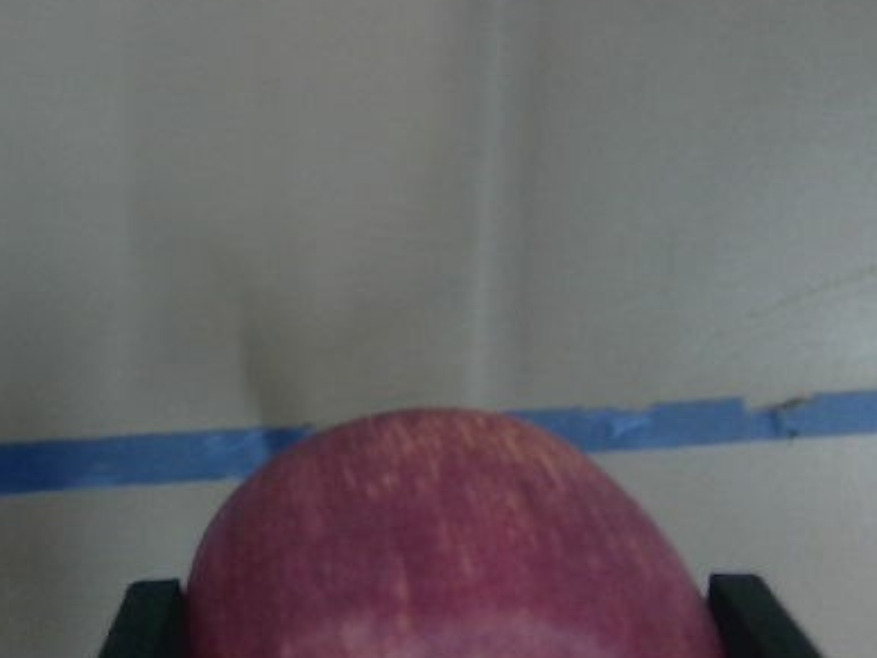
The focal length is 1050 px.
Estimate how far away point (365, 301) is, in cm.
20.0
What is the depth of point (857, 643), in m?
0.236
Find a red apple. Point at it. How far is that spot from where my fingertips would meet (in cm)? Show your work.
Where the fingertips would meet: pixel (439, 617), depth: about 16.0 cm
Red apple: pixel (430, 598), depth: about 14.0 cm
Ahead = object depth - fingertip depth = 14.0 - 16.0 = -2.0 cm
Right of the fingertips: about -0.3 cm
Down from the fingertips: about -1.0 cm
Distance = sqrt(ahead^2 + right^2 + down^2) = sqrt((-2.0)^2 + (-0.3)^2 + (-1.0)^2) = 2.3 cm
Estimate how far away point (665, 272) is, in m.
0.211
